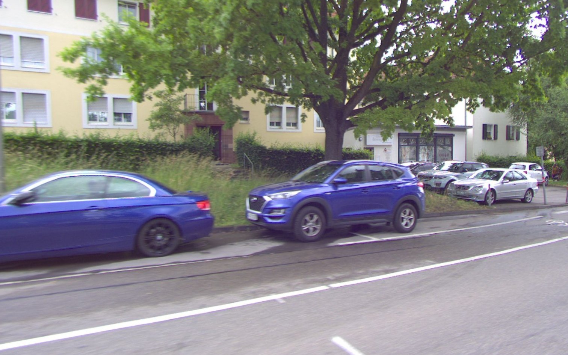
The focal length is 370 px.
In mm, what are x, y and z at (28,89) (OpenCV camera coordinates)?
(-13330, -4450, 19940)

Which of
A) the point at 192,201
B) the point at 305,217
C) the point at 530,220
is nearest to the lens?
the point at 192,201

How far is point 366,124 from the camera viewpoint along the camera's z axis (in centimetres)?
1460

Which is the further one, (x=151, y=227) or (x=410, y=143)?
(x=410, y=143)

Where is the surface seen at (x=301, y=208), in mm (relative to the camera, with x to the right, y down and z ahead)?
(353, 593, 7354)

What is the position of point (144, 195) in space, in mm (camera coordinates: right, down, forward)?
(-2226, 274, 6060)

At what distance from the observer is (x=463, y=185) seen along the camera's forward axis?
14552 mm

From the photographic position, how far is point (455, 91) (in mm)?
13679

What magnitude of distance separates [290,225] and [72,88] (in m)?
18.7

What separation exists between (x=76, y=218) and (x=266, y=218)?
318cm

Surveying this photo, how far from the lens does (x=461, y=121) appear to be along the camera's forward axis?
31.8 m

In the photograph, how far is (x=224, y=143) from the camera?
78.7ft

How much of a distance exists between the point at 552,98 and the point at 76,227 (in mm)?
31731

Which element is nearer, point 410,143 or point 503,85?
point 503,85

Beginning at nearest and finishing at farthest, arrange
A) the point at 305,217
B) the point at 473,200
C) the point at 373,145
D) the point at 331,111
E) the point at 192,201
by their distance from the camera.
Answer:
the point at 192,201
the point at 305,217
the point at 473,200
the point at 331,111
the point at 373,145

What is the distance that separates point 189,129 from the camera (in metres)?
23.0

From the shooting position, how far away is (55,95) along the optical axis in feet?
67.2

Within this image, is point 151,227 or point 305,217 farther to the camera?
point 305,217

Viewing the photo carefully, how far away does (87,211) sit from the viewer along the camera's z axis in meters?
5.62

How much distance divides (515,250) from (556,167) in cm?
3336

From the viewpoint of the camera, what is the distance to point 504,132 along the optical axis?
33885 mm

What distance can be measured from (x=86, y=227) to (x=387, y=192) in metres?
5.95

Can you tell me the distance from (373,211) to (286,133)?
1897cm
